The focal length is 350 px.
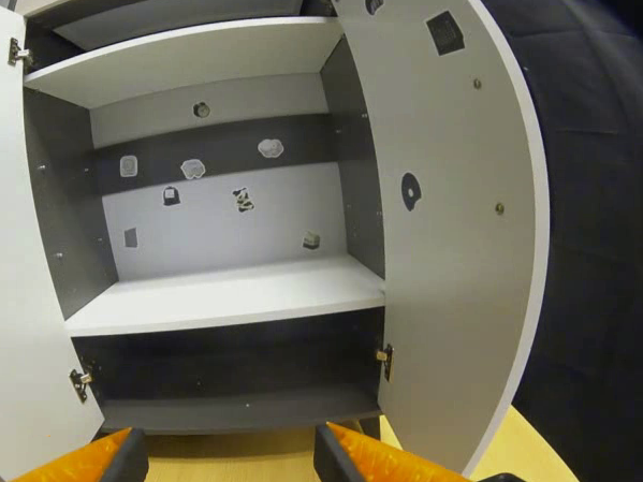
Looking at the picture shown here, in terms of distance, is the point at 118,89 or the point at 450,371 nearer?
the point at 450,371

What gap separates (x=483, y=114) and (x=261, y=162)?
0.524m

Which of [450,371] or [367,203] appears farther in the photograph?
[367,203]

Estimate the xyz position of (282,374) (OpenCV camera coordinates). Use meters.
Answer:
(-0.063, 0.283, 0.601)

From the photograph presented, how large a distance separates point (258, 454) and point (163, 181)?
2.079 feet

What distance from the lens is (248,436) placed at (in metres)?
0.548

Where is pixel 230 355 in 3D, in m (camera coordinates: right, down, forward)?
(-0.185, 0.275, 0.666)

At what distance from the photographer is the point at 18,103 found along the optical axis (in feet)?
1.001

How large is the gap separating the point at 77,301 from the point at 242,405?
351 mm

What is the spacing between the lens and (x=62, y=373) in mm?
363

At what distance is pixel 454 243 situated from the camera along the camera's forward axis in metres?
0.281

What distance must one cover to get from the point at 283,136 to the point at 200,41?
11.38 inches

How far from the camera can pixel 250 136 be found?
0.657 meters

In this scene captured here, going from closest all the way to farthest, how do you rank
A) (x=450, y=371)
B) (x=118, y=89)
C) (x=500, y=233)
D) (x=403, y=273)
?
1. (x=500, y=233)
2. (x=450, y=371)
3. (x=403, y=273)
4. (x=118, y=89)

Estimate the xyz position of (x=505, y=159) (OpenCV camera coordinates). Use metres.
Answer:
(0.125, -0.062, 0.199)

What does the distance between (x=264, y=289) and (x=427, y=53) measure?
1.417 feet

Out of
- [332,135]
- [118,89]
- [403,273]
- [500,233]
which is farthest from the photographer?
[332,135]

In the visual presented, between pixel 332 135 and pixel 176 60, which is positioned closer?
pixel 176 60

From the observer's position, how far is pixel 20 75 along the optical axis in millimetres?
299

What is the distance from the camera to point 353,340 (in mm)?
705

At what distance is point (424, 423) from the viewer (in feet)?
1.074

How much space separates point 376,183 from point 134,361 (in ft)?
2.104

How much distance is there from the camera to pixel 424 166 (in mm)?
313
